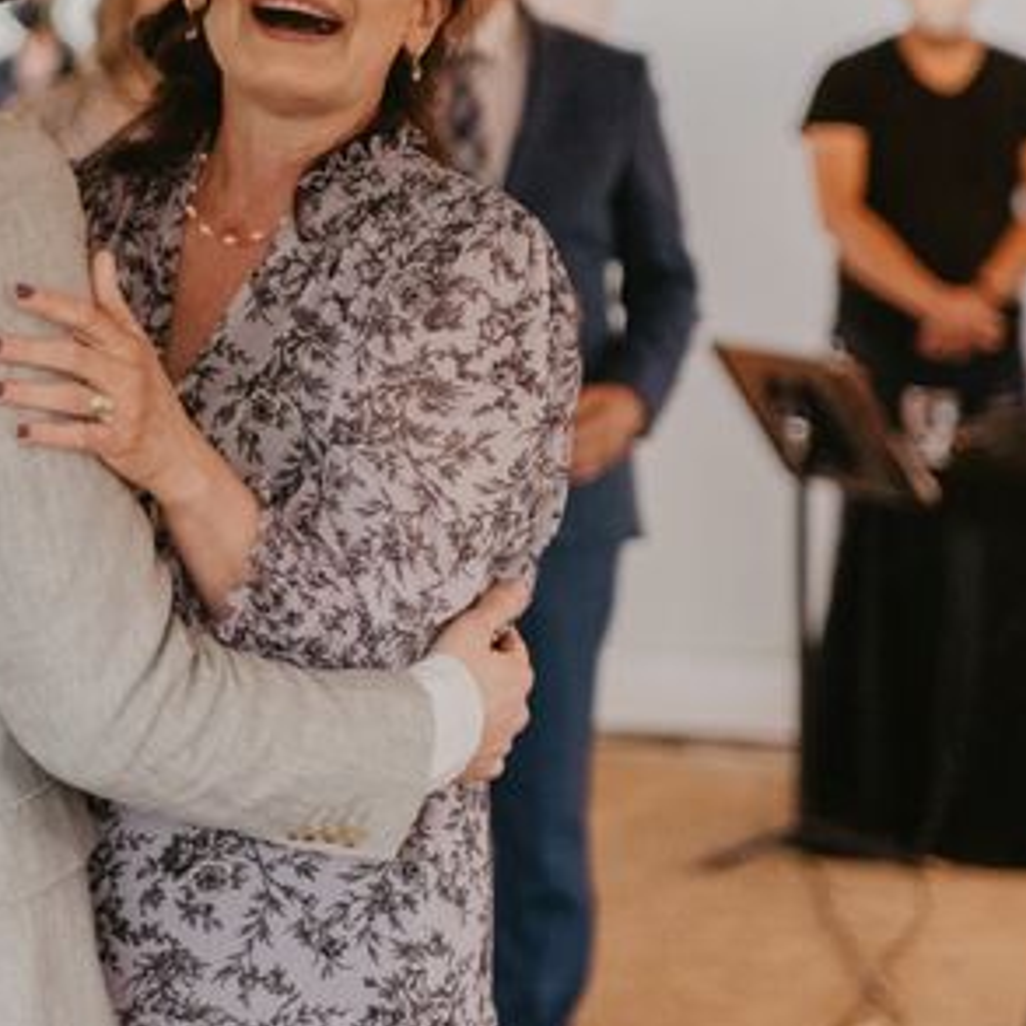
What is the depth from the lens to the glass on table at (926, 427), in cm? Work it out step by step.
Edges: (930, 387), (930, 468)
Real size across the view ≈ 15.7 cm
Apparent size = 468 - 387 = 81 px
Focal length ≈ 3020 px
Distance from the camera = focal length × real size / apparent size = 3020 × 15.7 / 81 = 585.4 cm
